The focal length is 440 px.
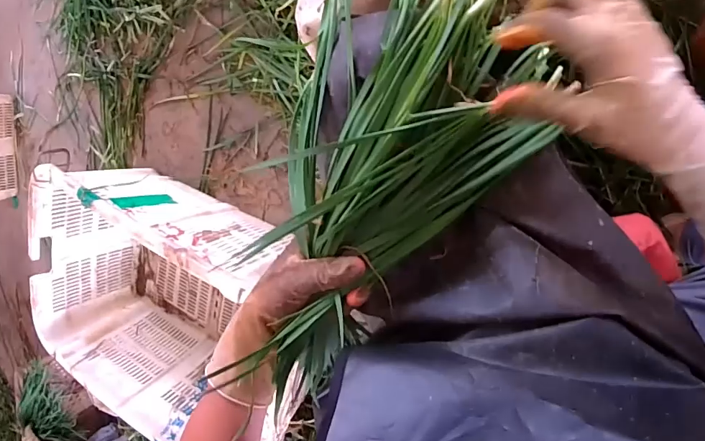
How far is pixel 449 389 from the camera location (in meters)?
0.26

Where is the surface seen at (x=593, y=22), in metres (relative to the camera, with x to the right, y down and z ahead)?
(0.131, -0.108, 0.198)

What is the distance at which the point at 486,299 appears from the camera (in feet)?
1.06

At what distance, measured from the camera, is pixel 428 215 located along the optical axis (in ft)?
1.11

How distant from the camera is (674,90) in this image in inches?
7.51

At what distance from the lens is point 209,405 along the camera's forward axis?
1.269ft

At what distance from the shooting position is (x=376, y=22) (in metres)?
0.35

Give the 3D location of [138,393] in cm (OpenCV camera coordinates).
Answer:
(-49.6, 40.1, 87.2)

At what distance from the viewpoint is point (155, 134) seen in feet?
3.51

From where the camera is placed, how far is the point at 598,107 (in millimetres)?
207

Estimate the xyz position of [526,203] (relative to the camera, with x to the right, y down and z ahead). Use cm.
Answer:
(15.0, -1.3, 36.0)

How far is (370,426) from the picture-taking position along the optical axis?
0.25 m
